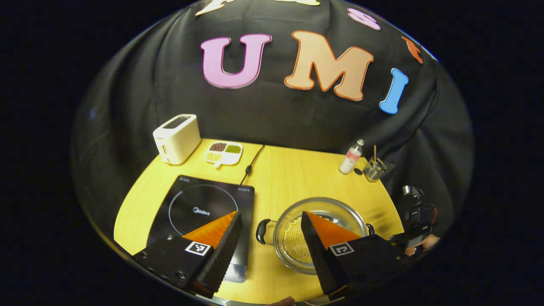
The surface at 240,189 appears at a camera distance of 0.382 metres.
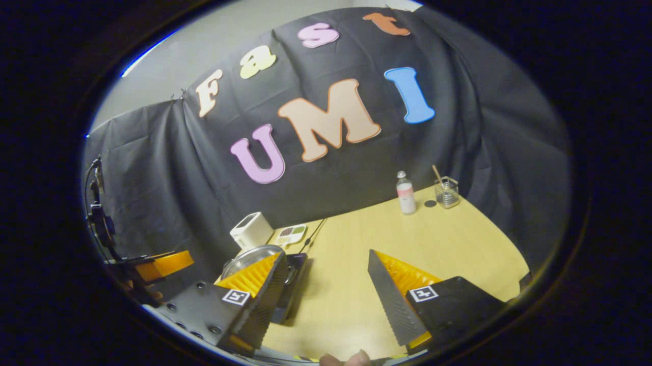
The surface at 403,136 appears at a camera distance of 0.630 metres.
